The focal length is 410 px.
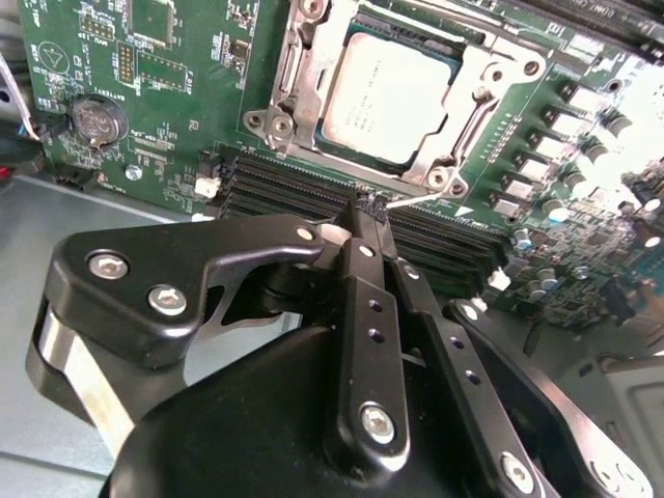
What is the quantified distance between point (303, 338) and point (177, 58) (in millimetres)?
133

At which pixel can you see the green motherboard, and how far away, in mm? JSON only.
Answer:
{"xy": [176, 74], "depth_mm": 165}

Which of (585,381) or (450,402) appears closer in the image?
(450,402)

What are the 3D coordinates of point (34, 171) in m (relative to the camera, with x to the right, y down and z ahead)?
(-0.140, -0.036, 0.192)

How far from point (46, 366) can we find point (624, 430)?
20.6 centimetres

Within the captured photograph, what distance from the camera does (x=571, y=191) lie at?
17.2 cm

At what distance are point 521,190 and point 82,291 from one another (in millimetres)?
165

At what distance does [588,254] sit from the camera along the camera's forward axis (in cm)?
20.1

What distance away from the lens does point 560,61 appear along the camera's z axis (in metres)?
0.147

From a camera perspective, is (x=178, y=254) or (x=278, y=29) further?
(x=278, y=29)

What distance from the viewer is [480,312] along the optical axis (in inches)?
4.70

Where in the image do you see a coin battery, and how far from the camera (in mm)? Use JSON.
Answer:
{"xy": [93, 118], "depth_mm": 175}

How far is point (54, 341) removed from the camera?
7.4 centimetres

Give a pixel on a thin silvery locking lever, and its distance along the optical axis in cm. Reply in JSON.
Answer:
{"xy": [406, 201], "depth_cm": 18.8}

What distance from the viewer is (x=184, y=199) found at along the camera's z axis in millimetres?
206

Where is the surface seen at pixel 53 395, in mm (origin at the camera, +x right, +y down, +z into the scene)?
(-54, 29, 79)

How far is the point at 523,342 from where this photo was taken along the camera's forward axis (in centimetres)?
22.3

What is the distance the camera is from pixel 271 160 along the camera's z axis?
7.26 inches

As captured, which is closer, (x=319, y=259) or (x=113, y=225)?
(x=319, y=259)

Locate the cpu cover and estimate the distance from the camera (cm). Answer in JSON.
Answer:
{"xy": [297, 67], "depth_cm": 15.2}

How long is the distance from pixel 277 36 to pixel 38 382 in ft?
0.435
